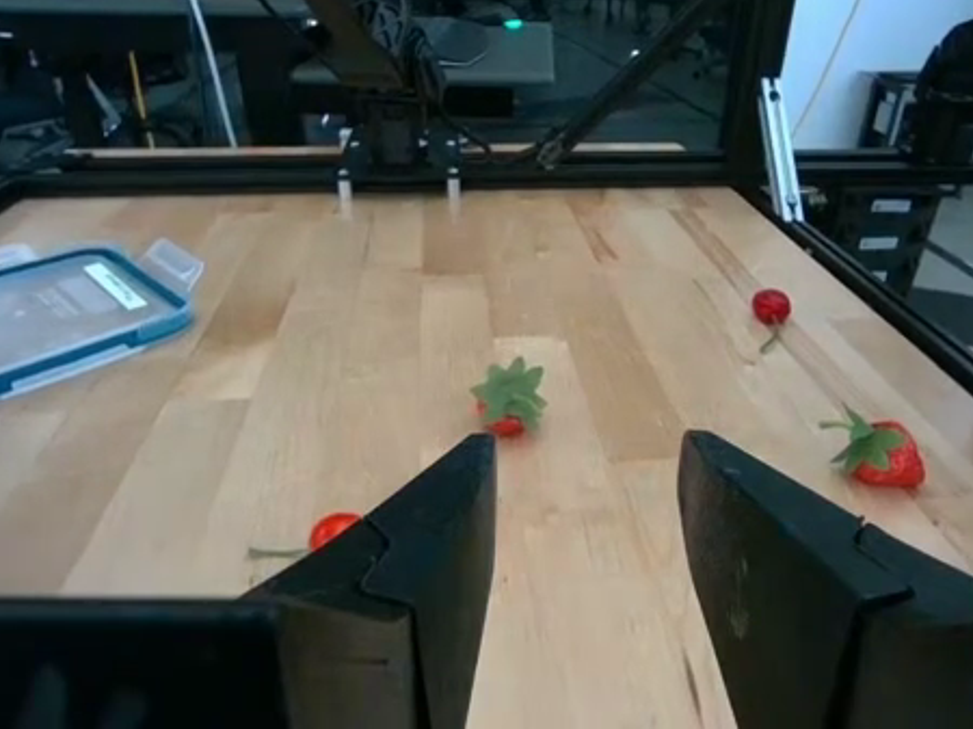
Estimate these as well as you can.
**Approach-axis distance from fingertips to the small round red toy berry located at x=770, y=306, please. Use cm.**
36.7 cm

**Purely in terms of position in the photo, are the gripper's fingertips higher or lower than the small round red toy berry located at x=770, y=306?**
lower

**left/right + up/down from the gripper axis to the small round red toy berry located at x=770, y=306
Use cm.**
right by 15.7 cm; down by 8.2 cm

